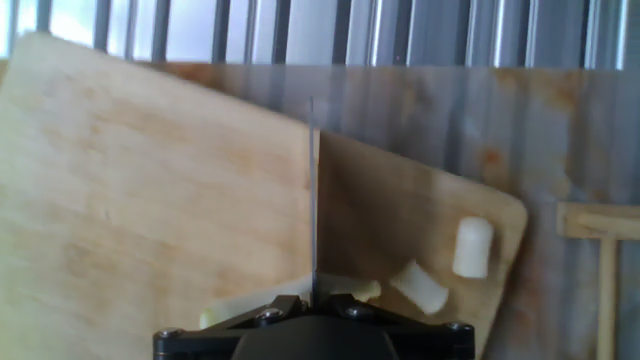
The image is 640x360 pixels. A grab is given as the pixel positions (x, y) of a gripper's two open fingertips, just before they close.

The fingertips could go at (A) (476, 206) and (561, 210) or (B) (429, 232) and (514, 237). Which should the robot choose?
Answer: B

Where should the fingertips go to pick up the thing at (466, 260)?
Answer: [[436, 241], [504, 250]]

